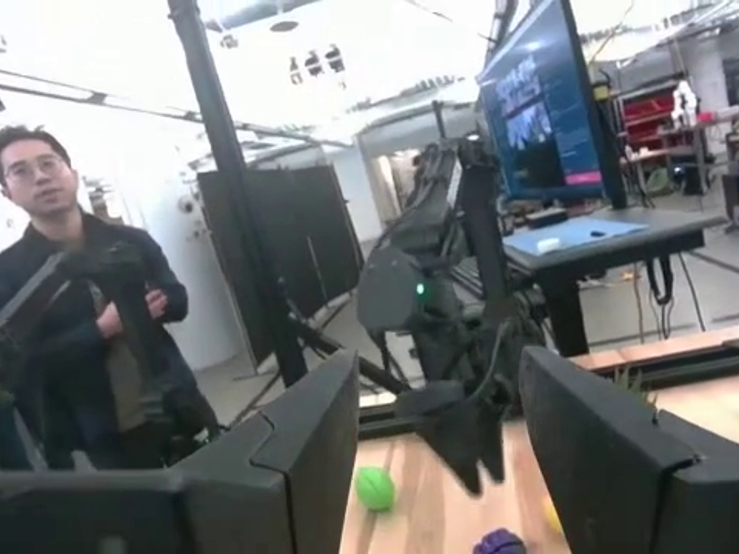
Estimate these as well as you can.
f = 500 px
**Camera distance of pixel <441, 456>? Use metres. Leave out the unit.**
0.44

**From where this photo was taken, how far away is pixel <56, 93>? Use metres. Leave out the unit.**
3.51

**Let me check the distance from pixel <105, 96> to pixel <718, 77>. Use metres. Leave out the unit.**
5.33

